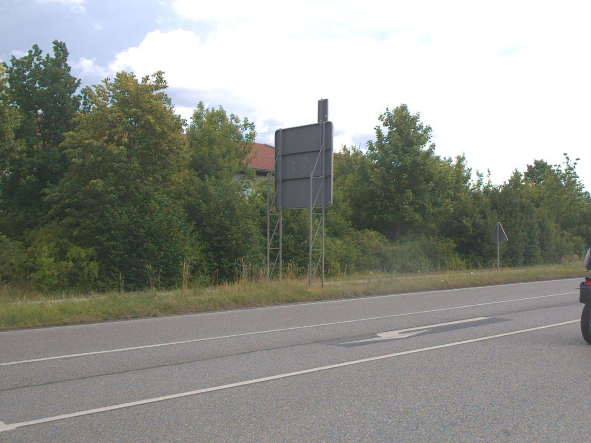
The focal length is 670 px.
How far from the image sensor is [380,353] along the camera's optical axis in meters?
9.08

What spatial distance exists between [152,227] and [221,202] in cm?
362

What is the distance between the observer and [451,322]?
40.9 feet

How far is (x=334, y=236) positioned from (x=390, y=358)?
70.0ft

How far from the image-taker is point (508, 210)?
129 feet

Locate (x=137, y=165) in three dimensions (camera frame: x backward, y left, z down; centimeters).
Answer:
(-2336, 540, -184)

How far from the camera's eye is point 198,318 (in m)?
14.1

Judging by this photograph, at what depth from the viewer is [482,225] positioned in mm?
36719

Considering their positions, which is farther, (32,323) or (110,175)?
(110,175)

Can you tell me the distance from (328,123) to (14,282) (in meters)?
11.1

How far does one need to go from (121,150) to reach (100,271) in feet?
13.3

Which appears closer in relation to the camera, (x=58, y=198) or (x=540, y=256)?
(x=58, y=198)

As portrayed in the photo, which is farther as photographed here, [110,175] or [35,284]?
[110,175]

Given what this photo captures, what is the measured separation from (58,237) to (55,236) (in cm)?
11

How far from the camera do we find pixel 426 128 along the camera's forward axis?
35627 mm

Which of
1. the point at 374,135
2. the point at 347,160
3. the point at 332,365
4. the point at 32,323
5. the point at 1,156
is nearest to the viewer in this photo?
the point at 332,365

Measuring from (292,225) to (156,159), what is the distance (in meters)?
6.00

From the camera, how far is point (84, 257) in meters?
21.8

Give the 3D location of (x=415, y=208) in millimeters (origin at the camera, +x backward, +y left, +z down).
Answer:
(-34290, -6174, -624)

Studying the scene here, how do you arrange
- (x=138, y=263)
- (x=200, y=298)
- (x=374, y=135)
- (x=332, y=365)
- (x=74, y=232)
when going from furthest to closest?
(x=374, y=135), (x=74, y=232), (x=138, y=263), (x=200, y=298), (x=332, y=365)

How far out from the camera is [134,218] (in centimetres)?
2266

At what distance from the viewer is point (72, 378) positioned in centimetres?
776

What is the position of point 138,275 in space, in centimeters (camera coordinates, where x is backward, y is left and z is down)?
(-2249, 519, 169)
